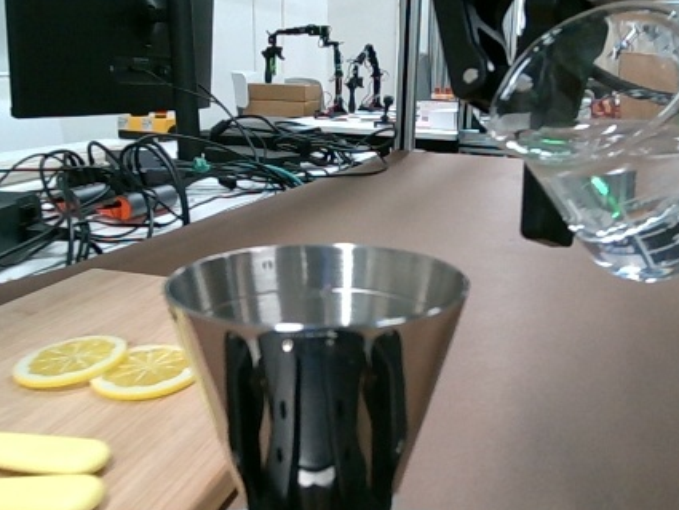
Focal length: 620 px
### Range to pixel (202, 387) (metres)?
0.090 metres.

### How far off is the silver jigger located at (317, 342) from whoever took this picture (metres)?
Somewhere near 0.077 metres.

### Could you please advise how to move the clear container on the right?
Keep it steady and grip gently.

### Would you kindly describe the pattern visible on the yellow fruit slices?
They show segments radiating out from the centre like the spokes of a wheel.

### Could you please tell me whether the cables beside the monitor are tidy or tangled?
The cables are lying in a messy tangle.

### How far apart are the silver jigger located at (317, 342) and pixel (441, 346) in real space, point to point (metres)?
0.021 metres or so.

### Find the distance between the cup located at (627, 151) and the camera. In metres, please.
About 0.184 metres.

